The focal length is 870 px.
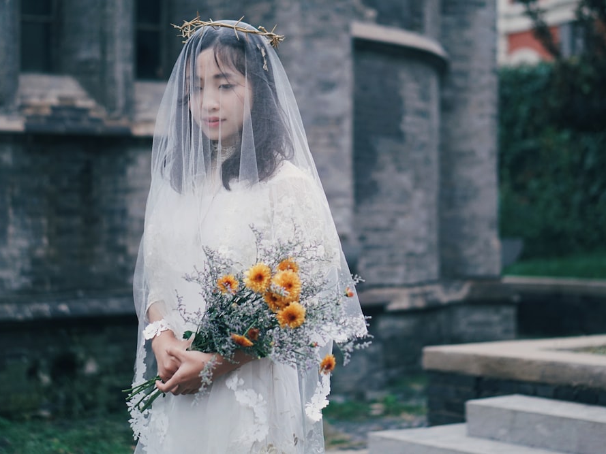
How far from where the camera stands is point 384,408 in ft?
25.9

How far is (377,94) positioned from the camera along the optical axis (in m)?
9.29

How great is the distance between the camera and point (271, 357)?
2.67 metres

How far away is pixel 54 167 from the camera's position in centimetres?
755

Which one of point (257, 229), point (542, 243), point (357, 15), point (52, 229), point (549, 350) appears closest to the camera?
point (257, 229)

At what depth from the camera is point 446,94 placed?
433 inches

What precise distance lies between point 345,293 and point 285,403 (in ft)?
1.35

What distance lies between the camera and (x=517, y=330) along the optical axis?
13556 millimetres

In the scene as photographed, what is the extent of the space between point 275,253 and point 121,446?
3296mm

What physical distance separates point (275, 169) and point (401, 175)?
22.1 feet

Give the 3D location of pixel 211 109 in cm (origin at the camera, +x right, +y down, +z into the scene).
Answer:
(-30, -39, 290)

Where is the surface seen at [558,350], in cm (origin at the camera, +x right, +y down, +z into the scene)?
(179, 87, 609)

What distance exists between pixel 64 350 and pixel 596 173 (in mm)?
14273

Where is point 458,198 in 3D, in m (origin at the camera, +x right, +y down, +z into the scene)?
(1.96, -0.36, 11.03)

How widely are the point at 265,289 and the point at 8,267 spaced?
528 cm

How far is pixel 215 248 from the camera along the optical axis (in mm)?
2797

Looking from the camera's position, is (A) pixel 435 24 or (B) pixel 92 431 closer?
(B) pixel 92 431

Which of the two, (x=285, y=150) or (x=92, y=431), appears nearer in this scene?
(x=285, y=150)

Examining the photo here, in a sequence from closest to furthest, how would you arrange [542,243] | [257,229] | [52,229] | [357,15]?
1. [257,229]
2. [52,229]
3. [357,15]
4. [542,243]

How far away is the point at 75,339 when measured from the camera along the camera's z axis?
750 centimetres

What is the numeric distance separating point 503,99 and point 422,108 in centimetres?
1211

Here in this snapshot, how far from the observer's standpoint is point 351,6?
8.53 m

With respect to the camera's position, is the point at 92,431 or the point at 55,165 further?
the point at 55,165
